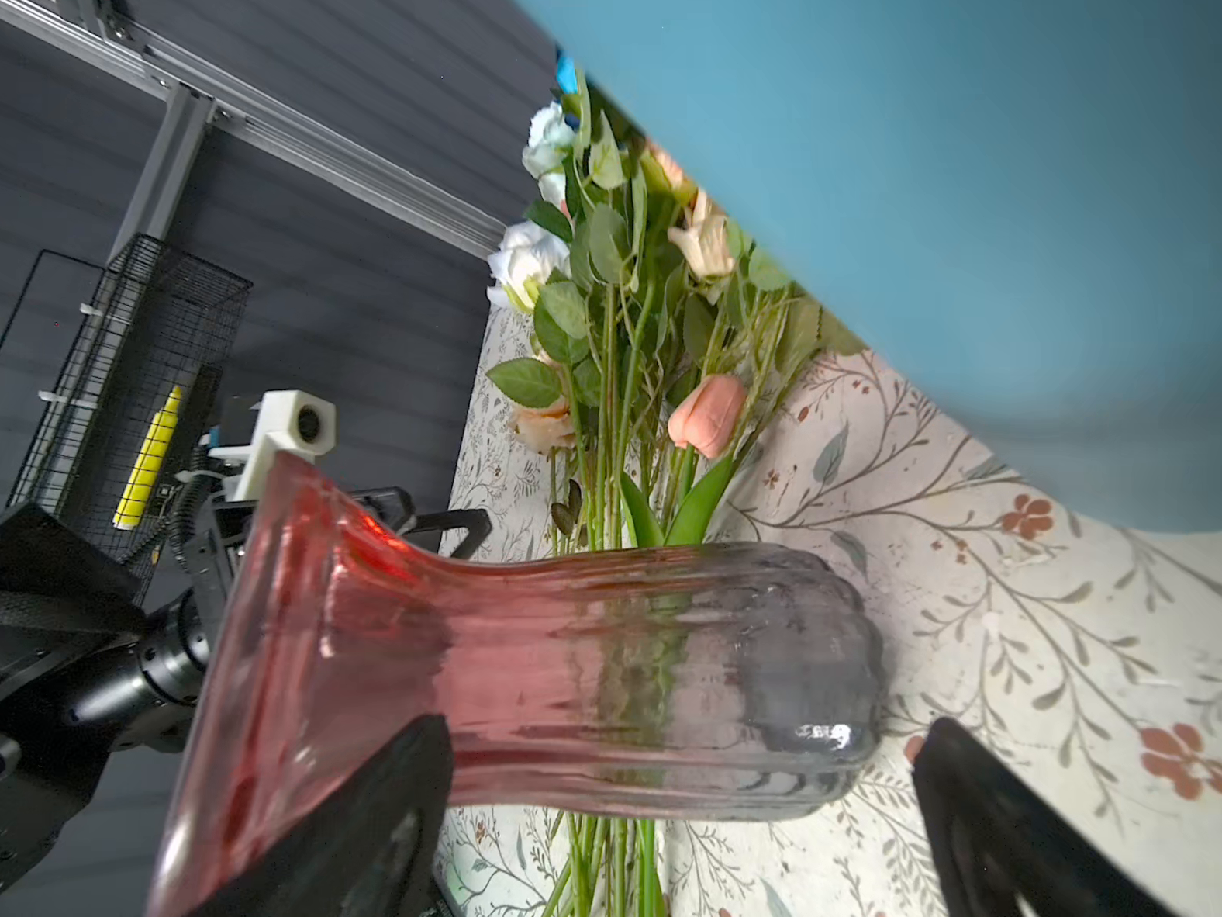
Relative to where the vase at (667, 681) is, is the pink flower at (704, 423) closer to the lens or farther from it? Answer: Farther.
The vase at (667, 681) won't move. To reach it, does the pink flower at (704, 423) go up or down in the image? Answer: Down.
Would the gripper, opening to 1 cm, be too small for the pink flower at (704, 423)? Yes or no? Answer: Yes.
